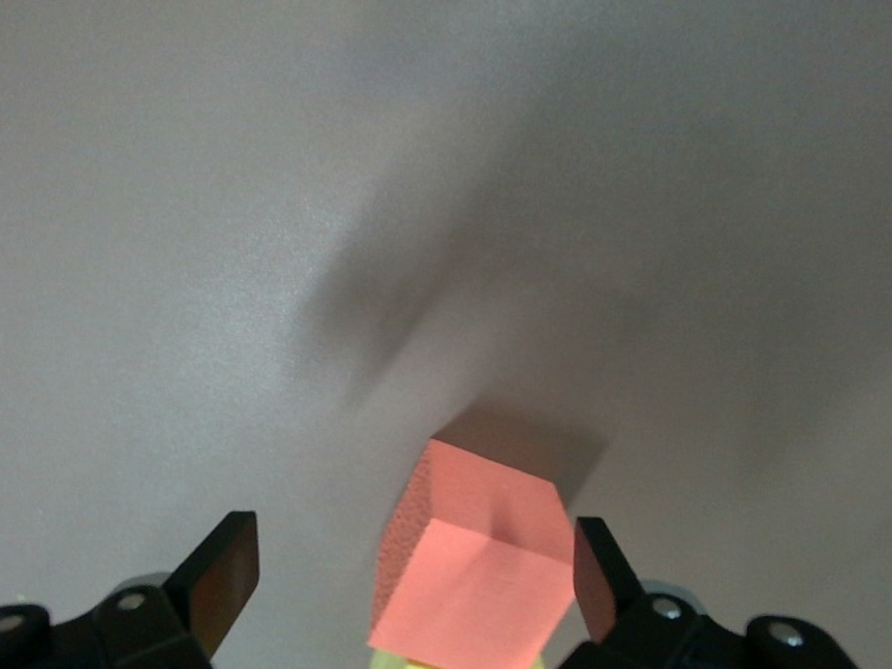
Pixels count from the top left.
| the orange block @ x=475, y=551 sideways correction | 1.9cm right |
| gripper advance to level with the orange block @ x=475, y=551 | 2.2cm |
